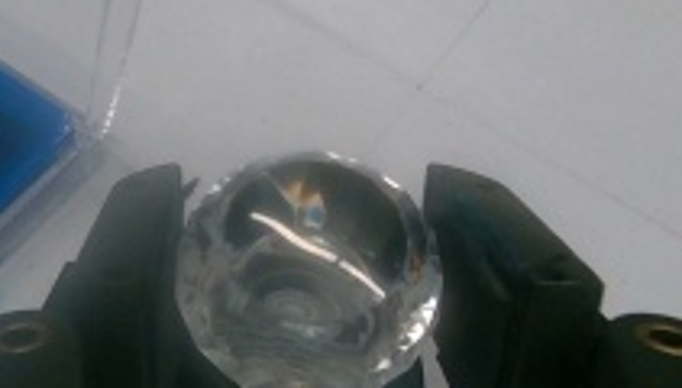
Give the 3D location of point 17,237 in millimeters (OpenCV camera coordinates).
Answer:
(-74, 10, 152)

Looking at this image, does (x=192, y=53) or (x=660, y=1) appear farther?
(x=660, y=1)

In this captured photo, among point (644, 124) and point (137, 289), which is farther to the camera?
point (644, 124)

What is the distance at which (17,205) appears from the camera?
145 mm

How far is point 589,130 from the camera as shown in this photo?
0.199 metres

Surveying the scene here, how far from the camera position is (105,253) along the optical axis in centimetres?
8.0

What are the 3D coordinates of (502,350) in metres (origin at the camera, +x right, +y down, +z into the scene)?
(0.018, 0.018, 0.082)

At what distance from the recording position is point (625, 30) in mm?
221

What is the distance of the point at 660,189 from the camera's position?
19.2 cm

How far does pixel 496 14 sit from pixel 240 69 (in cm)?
7.9

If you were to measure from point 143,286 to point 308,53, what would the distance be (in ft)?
0.431

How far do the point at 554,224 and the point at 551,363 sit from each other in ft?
0.342

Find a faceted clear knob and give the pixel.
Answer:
(308, 276)

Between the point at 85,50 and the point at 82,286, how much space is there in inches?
5.04

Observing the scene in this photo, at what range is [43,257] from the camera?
0.153 meters

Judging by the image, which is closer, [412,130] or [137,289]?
[137,289]

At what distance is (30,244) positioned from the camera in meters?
0.154

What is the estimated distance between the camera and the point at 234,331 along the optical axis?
0.276 ft
